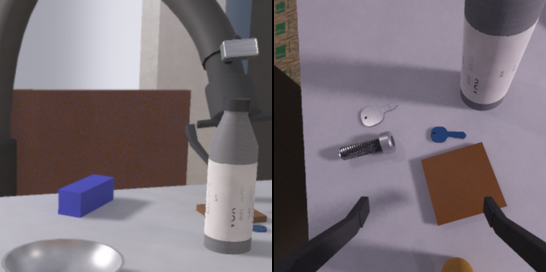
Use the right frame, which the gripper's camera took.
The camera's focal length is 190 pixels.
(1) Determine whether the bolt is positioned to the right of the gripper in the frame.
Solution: nope
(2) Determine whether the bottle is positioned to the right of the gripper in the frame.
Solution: yep
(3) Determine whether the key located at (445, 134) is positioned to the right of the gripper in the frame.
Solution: yep
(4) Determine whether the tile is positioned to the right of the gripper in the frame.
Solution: yep
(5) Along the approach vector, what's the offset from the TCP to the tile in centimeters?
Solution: 4.2 centimeters
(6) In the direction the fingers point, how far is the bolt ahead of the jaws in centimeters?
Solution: 6.9 centimeters
